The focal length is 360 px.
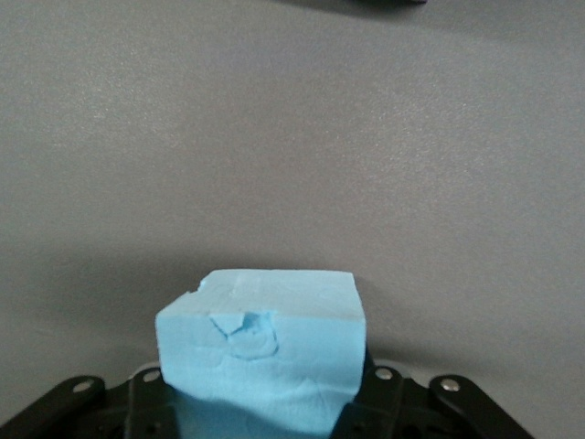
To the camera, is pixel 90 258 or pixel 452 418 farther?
pixel 90 258

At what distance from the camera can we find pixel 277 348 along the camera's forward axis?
4.01 inches

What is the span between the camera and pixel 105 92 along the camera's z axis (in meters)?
0.168

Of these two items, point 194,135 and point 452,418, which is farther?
point 194,135

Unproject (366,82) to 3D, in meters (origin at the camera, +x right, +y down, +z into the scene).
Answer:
(0.034, -0.065, 0.165)

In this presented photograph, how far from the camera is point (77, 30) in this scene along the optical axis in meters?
0.167

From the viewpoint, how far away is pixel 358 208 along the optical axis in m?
0.166

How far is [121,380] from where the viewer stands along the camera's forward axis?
0.556ft

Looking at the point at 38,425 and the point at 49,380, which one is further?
the point at 49,380

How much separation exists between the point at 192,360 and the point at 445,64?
0.164m

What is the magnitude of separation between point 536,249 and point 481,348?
0.054 m

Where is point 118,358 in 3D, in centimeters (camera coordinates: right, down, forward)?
(-8.5, 6.7, 16.9)

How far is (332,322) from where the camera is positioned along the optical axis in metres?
0.101

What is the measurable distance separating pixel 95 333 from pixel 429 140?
0.603ft

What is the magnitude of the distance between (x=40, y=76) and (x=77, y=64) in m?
0.019

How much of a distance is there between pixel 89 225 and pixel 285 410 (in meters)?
0.127

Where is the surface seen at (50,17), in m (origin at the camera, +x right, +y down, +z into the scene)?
(-0.117, -0.097, 0.168)

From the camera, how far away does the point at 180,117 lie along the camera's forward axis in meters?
0.167

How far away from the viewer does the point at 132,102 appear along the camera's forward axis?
167mm

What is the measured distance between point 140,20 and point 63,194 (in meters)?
0.091

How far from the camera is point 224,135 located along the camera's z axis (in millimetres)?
167
